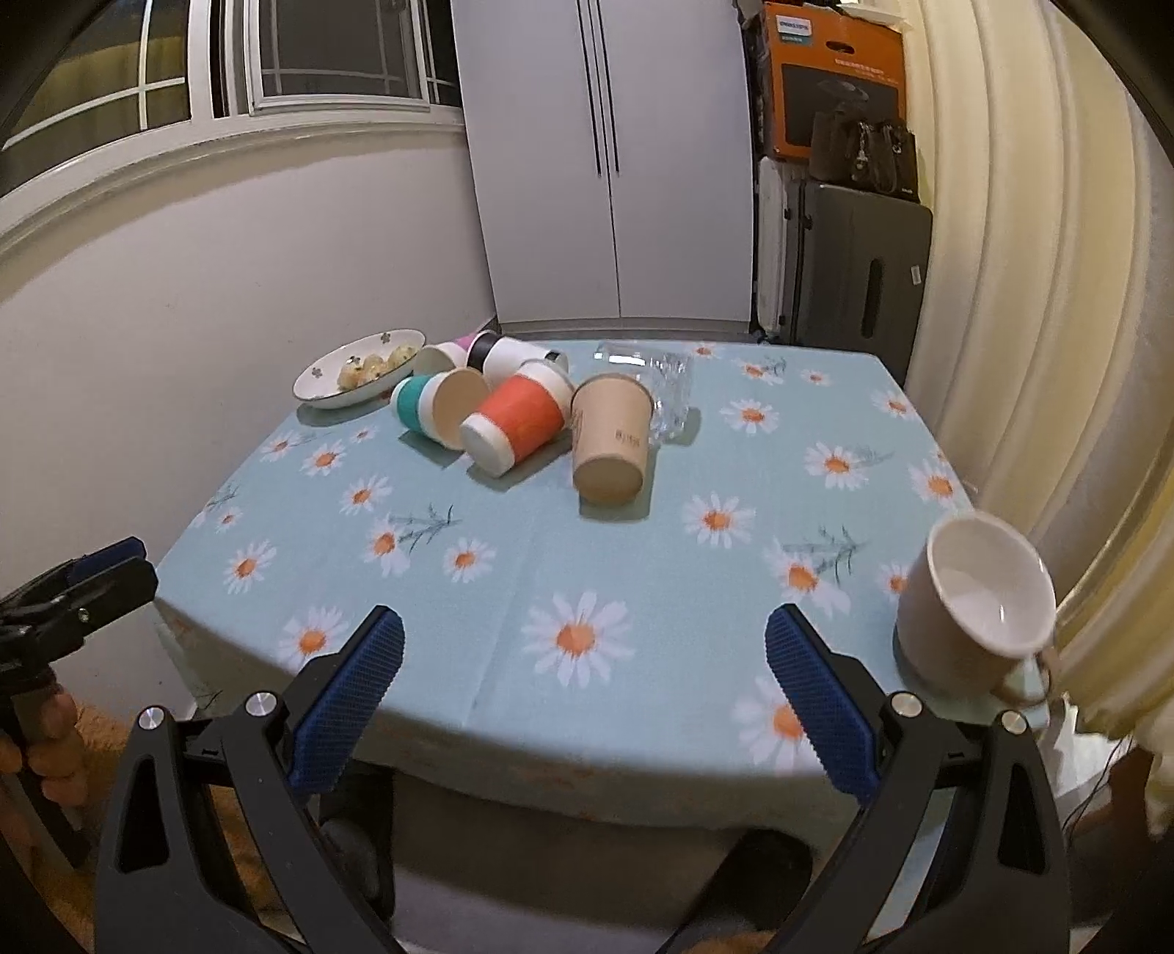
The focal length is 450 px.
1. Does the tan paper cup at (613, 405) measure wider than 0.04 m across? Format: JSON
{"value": true}
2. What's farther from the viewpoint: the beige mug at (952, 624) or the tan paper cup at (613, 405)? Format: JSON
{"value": "tan paper cup"}
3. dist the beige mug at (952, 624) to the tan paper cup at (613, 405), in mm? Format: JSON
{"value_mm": 271}
